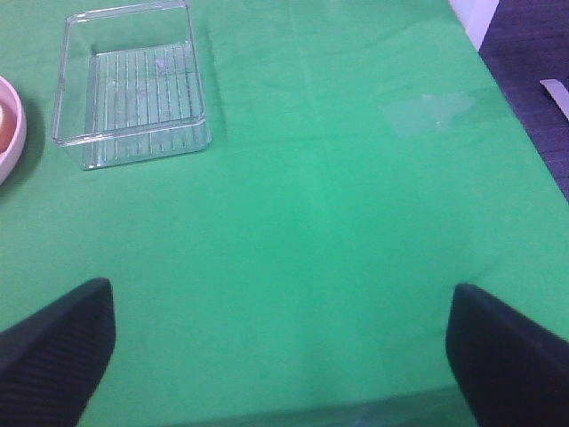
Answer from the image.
Tell me the distance from the camera to the point at (529, 84). Tell me briefly.
About 136.0 centimetres from the camera.
Depth of the point at (58, 149) from the viewer? Tell me briefly.
The depth is 43.6 centimetres.
How far off is the point at (380, 140) from whoever took this picture? Tell me briefly.
Around 43.1 centimetres.
